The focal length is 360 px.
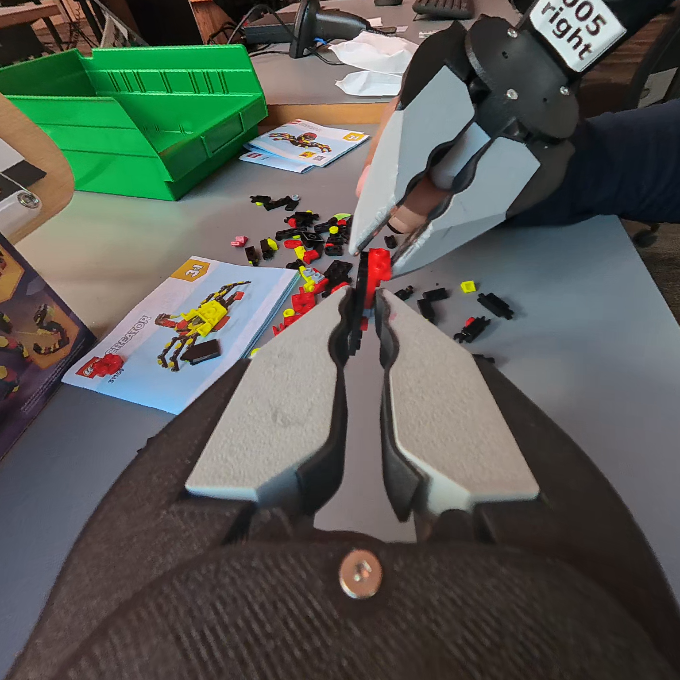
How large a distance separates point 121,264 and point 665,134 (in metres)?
0.457

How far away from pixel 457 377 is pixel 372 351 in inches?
5.56

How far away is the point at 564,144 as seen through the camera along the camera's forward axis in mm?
171

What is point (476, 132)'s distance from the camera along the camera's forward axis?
17.6cm

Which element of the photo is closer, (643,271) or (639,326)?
(639,326)

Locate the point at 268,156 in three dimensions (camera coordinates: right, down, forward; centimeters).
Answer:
(-8.7, -23.2, 44.6)

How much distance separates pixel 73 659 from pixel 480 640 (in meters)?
0.049

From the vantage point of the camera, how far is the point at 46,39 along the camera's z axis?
13.777 feet

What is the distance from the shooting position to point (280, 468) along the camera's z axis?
0.070 metres

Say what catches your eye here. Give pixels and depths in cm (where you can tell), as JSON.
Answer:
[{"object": "grey table", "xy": [584, 428], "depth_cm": 17.8}, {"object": "green bin", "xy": [138, 120]}, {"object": "thin black-and-red sub-assembly", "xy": [365, 290], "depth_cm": 13.5}, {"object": "red brick", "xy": [377, 263], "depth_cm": 13.4}]

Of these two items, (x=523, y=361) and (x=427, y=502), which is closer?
(x=427, y=502)

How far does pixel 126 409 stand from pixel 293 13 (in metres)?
1.074

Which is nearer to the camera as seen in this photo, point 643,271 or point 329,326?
point 329,326

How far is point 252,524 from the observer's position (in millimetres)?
62

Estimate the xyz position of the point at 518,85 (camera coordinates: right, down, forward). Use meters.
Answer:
(0.088, -0.125, 0.163)

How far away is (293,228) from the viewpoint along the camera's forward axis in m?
0.324

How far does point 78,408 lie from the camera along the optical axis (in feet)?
0.747

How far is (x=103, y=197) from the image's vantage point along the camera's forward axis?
422 mm
